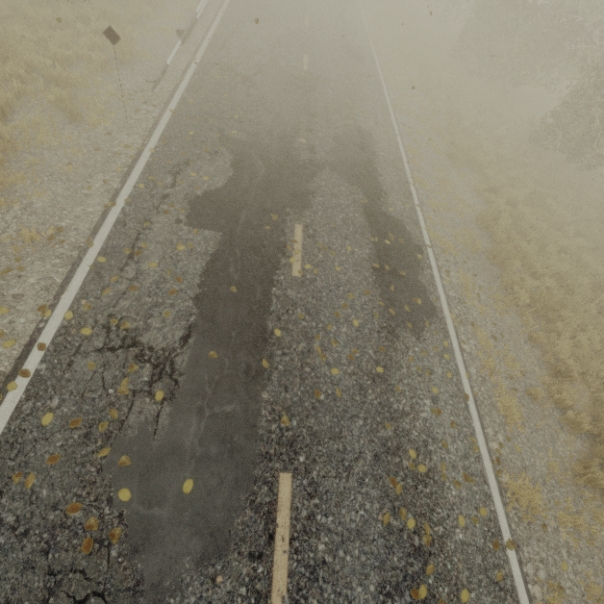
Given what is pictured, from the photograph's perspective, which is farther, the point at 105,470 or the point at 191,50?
the point at 191,50

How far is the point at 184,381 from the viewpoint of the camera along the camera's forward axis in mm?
4590

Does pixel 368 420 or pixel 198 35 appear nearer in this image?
pixel 368 420

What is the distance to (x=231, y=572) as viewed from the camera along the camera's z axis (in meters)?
3.60

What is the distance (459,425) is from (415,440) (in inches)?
42.1

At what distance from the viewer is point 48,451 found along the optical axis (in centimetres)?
379

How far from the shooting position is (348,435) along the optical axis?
4826 millimetres

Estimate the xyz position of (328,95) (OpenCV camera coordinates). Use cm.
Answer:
(96, -747, 1111)

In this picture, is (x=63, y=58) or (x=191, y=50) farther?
(x=191, y=50)

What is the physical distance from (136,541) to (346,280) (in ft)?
17.2

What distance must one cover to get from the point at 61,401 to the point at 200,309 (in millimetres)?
2220

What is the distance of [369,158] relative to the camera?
9651 millimetres

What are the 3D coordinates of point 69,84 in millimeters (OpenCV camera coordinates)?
(-5831, -5473, 7751)

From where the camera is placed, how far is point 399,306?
6.65 meters

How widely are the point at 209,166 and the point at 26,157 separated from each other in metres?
3.56

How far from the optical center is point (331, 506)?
4.24 m

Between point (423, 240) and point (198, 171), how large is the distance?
5945mm

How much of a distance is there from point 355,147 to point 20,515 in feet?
35.2

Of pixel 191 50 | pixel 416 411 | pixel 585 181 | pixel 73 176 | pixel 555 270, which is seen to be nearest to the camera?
pixel 416 411

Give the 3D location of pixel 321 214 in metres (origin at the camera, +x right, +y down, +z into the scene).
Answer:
(0.48, -2.11, 7.46)

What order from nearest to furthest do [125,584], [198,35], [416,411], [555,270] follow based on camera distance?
[125,584] < [416,411] < [555,270] < [198,35]

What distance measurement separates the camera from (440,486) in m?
4.86

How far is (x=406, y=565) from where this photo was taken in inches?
163
